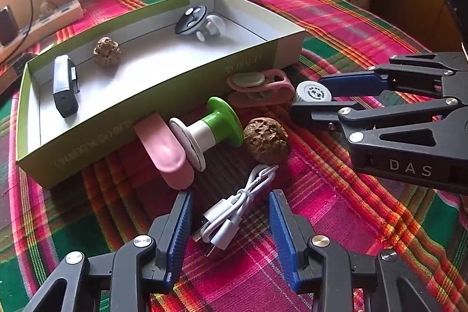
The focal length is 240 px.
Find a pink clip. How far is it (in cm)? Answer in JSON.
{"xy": [273, 91], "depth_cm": 16.2}
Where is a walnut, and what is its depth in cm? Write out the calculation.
Position in the image: (267, 143)
Edges: (263, 117), (269, 164)
Span in the image = √((269 − 263)² + (164 − 117)²) = 47 px
Real span ≈ 2.7 cm
Depth = focal length × real span / span in the image = 240 × 2.7 / 47 = 13.8 cm
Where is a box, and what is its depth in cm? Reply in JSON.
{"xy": [153, 72], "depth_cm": 19.6}
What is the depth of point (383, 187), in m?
0.130
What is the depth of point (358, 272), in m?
0.061
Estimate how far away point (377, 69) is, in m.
0.143
